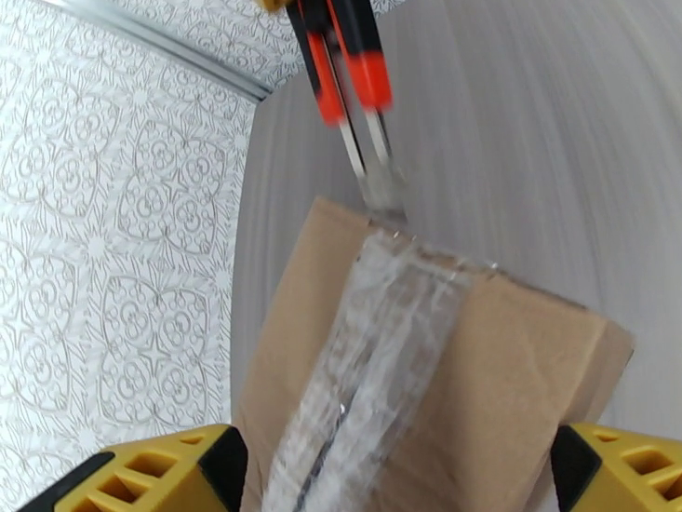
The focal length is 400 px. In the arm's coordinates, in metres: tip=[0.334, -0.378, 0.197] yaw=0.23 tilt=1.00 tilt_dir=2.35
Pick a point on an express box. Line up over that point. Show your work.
Express box: pixel (502, 383)
Spot straight below the gripper: (455, 441)
Error right in the picture ≈ 0.016 m
Error up in the picture ≈ 0.018 m
Picture right, in the arm's axes = (cos(yaw), sin(yaw)) = (cos(0.23), sin(0.23)) = (0.974, 0.228)
Picture up, in the arm's axes = (-sin(yaw), cos(yaw)) = (-0.228, 0.974)
Move = error right × picture right + error up × picture up = 0.016 × (0.974, 0.228) + 0.018 × (-0.228, 0.974) = (0.011, 0.021) m
Goal = tip + move = (0.334, -0.378) + (0.011, 0.021) = (0.345, -0.357) m
Length of the move = √(0.011² + 0.021²) = 0.024 m
Already lined up (within 0.02 m)? 0.024 ≥ 0.02, so no
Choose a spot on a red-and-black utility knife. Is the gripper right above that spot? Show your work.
Red-and-black utility knife: pixel (370, 81)
Spot straight below the gripper: (455, 441)
Error right in the picture ≈ -0.005 m
Error up in the picture ≈ 0.114 m
Picture right, in the arm's axes = (cos(yaw), sin(yaw)) = (cos(0.23), sin(0.23)) = (0.974, 0.228)
Picture up, in the arm's axes = (-sin(yaw), cos(yaw)) = (-0.228, 0.974)
Move = error right × picture right + error up × picture up = -0.005 × (0.974, 0.228) + 0.114 × (-0.228, 0.974) = (-0.031, 0.110) m
Goal = tip + move = (0.334, -0.378) + (-0.031, 0.110) = (0.303, -0.268) m
Length of the move = √((-0.031)² + 0.110²) = 0.114 m
Lined up (within 0.02 m)? 0.114 ≥ 0.02, so no
